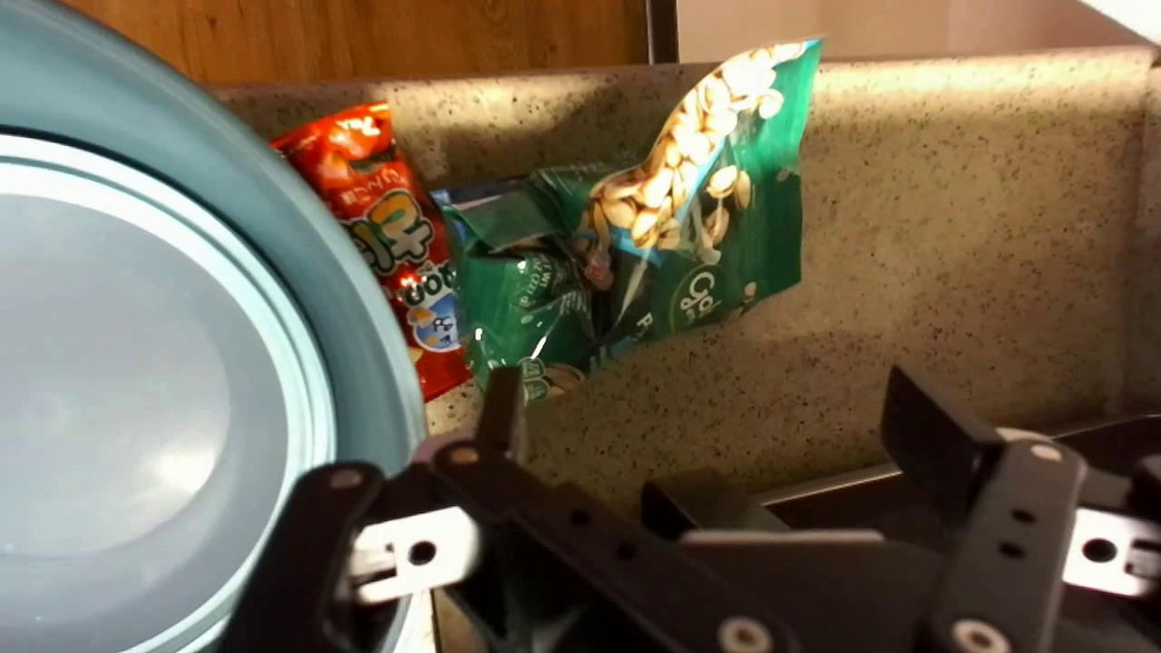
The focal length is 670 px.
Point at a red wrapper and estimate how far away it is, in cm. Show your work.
Location: (345, 155)
Edges: (325, 118), (458, 340)
Apparent size = √((458 − 325)² + (340 − 118)²) = 259 px
True size ≈ 10.9 cm
Depth = focal length × true size / apparent size = 670 × 10.9 / 259 = 28.2 cm
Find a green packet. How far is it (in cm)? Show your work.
Location: (610, 257)
Edges: (459, 312), (797, 158)
Apparent size = √((797 − 459)² + (312 − 158)²) = 371 px
True size ≈ 18.6 cm
Depth = focal length × true size / apparent size = 670 × 18.6 / 371 = 33.6 cm
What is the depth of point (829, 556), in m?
0.094
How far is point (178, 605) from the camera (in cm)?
27.0
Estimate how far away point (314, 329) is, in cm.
26.2
